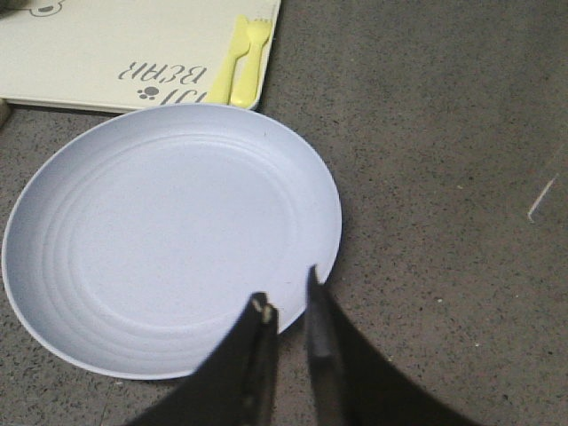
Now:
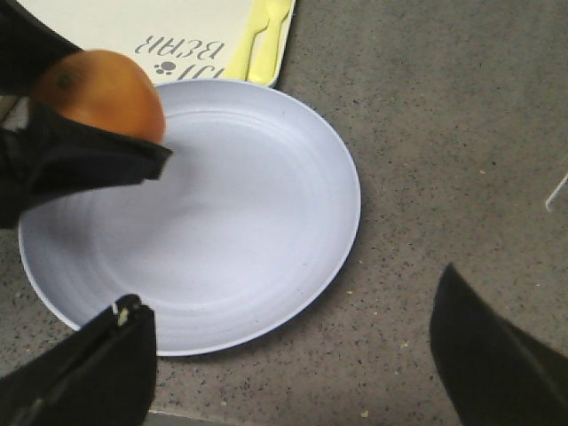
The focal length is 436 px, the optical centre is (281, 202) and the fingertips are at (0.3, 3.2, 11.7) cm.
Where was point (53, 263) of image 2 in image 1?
[37, 290]
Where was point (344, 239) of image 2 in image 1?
[326, 257]
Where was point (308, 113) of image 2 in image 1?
[289, 134]
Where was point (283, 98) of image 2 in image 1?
[265, 120]
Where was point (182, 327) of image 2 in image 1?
[168, 349]
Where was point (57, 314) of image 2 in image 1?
[41, 341]
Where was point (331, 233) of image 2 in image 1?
[313, 251]
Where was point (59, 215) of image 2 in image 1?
[42, 242]
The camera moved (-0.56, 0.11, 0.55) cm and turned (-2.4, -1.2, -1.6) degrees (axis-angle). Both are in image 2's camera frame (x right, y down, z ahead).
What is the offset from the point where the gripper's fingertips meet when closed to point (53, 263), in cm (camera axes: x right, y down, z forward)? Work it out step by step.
In image 1: (37, 290)
Lens distortion: small
With the camera's turn undone = (37, 290) rotated by (2.4, 1.2, 1.6) degrees = (48, 264)
Parallax in x = 48 − 53 = -5 px, too small to triangulate
Depth by eye ≈ 28.2 cm
Right of the camera ≈ -14.6 cm
Down from the camera ≈ 3.9 cm
Offset = (right, down, depth) − fingertips = (-14.6, 3.9, 28.2) − (0.3, 3.2, 11.7) = (-14.9, 0.7, 16.5) cm
Between the fingers? no
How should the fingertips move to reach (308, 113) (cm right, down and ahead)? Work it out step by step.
In image 1: (289, 134)
Lens distortion: small
With the camera's turn undone = (289, 134) rotated by (2.4, 1.2, 1.6) degrees = (300, 115)
Parallax in x = 300 − 308 = -8 px, too small to triangulate
Depth by eye ≈ 34.6 cm
Right of the camera = (x − centre x) × depth / focal length = (308 − 281) × 34.6 / 436 = 2.1 cm
Down from the camera = (y − centre y) × depth / focal length = (113 − 202) × 34.6 / 436 = -7.1 cm
Offset = (right, down, depth) − fingertips = (2.1, -7.1, 34.6) − (0.3, 3.2, 11.7) = (1.8, -10.3, 22.9) cm
Between the fingers? no
